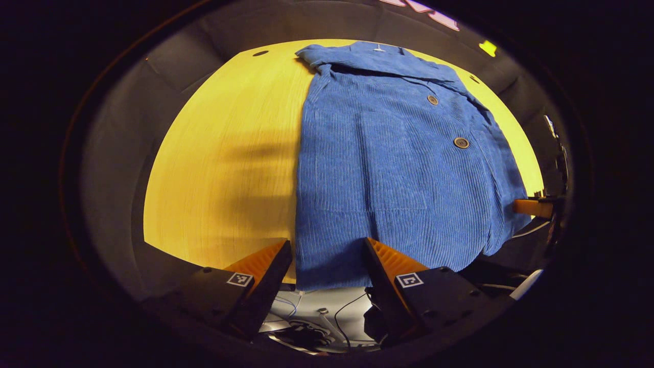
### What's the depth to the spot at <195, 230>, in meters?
0.15 m

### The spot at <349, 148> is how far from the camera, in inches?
7 in

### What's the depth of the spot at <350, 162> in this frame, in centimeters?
17 cm

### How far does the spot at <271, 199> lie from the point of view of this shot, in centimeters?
16 cm

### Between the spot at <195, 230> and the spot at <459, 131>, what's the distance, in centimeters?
39 cm

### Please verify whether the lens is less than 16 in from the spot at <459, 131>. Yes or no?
yes

